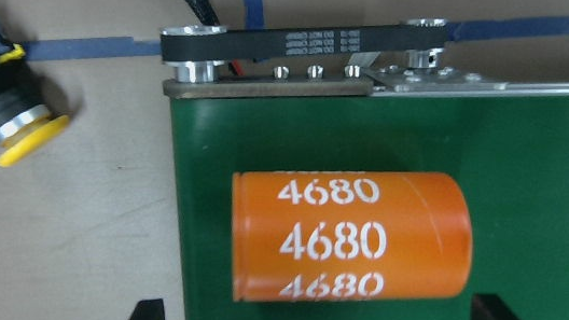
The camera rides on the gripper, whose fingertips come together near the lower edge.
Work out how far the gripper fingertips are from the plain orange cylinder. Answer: 2.3 centimetres
